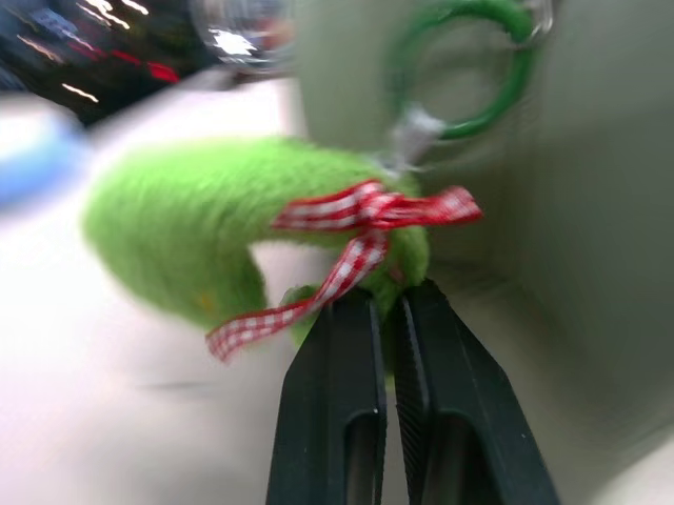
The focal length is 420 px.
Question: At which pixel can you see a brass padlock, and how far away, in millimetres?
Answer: There isn't a brass padlock in this view.

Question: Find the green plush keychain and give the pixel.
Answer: <199, 237>

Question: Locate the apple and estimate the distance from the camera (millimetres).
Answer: No apple in view, so I can't say.

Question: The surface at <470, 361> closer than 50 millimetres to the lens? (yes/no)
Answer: No.

